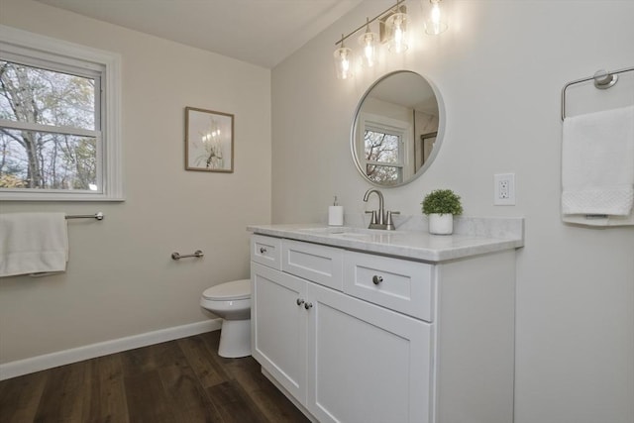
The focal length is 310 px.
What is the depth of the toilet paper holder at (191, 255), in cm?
244.7
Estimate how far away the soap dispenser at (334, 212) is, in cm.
195.8
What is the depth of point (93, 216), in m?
2.072
